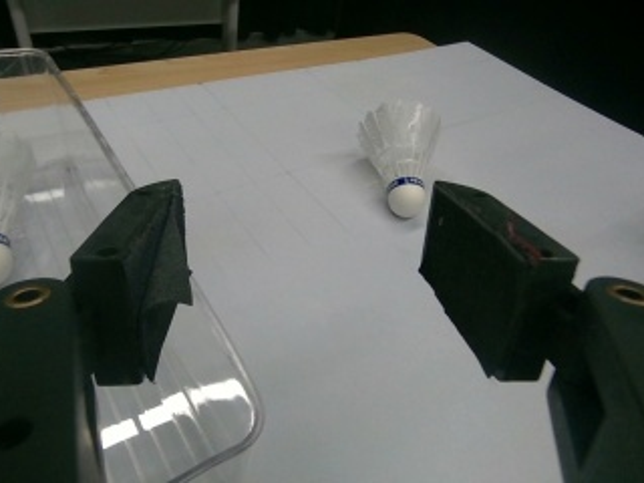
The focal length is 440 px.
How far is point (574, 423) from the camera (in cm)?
6.8
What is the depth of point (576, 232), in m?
0.33
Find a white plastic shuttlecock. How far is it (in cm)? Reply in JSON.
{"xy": [397, 133], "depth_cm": 31.1}
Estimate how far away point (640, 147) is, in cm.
44.1
